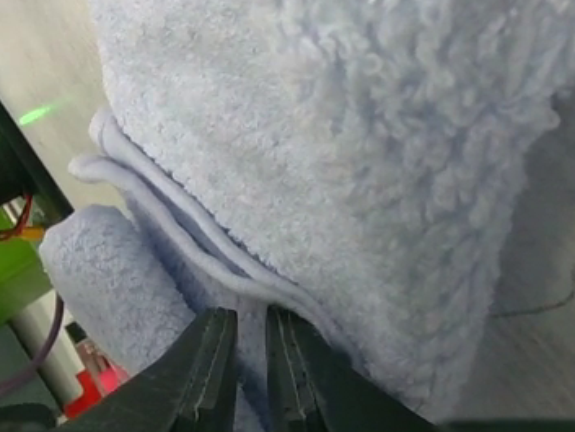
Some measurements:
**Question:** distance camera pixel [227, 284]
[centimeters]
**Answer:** 14.2 cm.

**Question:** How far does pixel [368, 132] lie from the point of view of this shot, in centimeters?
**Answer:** 9.0 cm.

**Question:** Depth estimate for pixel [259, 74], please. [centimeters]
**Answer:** 10.3 cm.

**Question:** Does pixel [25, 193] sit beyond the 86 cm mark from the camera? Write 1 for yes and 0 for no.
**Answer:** 0

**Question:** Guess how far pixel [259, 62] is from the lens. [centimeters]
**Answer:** 10.1 cm.

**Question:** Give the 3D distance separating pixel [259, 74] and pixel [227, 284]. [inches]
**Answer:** 2.2 in.

